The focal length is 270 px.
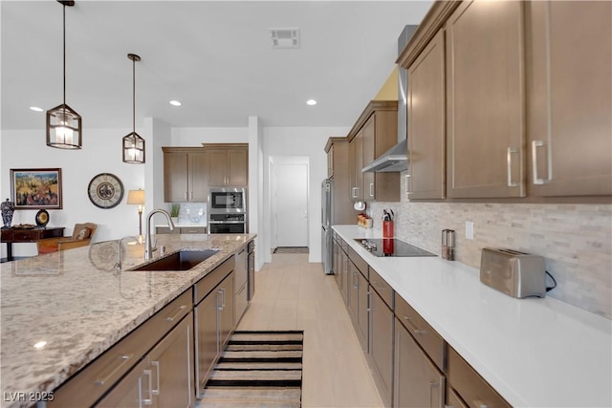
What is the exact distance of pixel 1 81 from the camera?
349 centimetres

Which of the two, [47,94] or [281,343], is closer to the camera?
[281,343]

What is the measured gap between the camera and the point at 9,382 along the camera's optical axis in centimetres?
61

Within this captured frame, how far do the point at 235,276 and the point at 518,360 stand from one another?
228 centimetres

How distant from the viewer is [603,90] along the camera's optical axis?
24.9 inches

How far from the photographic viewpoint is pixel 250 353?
7.59 ft

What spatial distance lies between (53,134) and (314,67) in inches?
100

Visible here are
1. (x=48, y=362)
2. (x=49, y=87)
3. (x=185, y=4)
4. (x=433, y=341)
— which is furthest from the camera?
(x=49, y=87)

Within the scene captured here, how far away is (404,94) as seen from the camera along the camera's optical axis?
245 centimetres

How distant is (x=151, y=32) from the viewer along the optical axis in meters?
2.48

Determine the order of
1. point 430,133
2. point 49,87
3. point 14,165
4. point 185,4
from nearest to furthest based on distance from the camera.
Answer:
point 430,133
point 185,4
point 49,87
point 14,165

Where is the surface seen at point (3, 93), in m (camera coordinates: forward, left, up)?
(3.90, 4.43, 1.62)

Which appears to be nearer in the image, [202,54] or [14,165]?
[202,54]

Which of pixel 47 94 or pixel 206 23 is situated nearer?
pixel 206 23

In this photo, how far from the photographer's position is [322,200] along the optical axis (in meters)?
5.16

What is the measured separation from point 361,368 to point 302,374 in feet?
1.56

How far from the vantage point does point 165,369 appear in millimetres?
1241

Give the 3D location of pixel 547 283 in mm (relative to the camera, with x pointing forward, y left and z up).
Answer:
(1129, -1021, -336)

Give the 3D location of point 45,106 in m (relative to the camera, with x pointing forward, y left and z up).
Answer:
(4.43, 4.33, 1.62)

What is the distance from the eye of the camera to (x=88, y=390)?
79cm

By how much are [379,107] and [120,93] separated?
12.1 ft

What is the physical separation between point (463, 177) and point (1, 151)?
8.76 meters

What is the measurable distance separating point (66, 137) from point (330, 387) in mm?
2800
